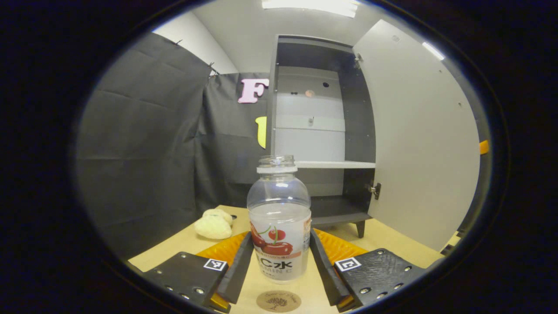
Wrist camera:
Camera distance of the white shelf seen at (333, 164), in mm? The white shelf seen at (333, 164) sits about 375 millimetres away.
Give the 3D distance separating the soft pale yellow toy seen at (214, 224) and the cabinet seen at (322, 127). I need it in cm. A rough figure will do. It comes to 70 centimetres.
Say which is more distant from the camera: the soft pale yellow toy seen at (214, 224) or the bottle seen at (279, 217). Looks like the soft pale yellow toy.
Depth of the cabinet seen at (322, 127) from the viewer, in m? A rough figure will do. Approximately 0.68 metres.
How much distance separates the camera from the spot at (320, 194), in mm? About 652 millimetres.
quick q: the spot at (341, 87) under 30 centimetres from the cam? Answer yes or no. No
